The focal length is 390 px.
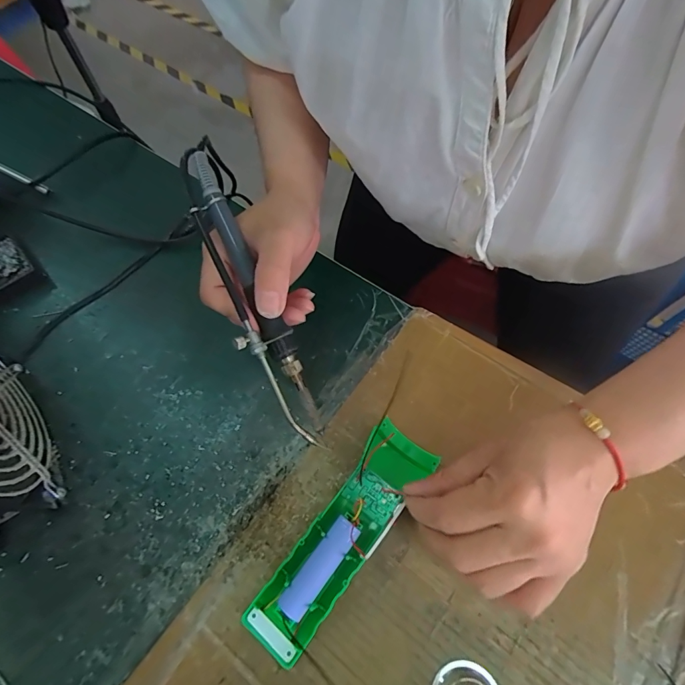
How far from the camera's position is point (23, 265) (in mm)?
362

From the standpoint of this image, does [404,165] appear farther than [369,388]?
No

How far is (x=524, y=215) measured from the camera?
0.804 feet

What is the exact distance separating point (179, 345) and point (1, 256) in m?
0.181

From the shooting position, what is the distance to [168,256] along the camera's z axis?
0.393 metres

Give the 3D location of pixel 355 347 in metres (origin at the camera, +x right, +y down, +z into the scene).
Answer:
(0.012, 0.005, 0.357)

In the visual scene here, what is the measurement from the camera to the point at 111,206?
0.451m

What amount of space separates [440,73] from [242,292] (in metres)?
0.162

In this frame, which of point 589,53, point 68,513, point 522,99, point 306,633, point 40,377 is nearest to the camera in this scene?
point 589,53

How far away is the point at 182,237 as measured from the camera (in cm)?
39.9

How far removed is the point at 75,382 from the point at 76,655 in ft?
0.623

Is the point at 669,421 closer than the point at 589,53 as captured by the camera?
No

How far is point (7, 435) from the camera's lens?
25.7 cm

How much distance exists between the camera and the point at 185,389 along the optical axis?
335 mm

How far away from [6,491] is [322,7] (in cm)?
32.4

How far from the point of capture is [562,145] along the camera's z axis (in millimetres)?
202

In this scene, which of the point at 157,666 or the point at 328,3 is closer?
the point at 328,3

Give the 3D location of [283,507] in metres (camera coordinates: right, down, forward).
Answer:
(-0.043, 0.121, 0.289)

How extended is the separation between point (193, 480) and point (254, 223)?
0.646ft

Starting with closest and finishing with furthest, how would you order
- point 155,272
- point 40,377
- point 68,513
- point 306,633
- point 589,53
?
point 589,53 < point 306,633 < point 68,513 < point 40,377 < point 155,272

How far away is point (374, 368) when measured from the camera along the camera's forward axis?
34.3 cm

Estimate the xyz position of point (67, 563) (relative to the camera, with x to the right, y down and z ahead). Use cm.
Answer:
(-18.9, 15.2, 27.0)

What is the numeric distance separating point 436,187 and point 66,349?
33.1 centimetres
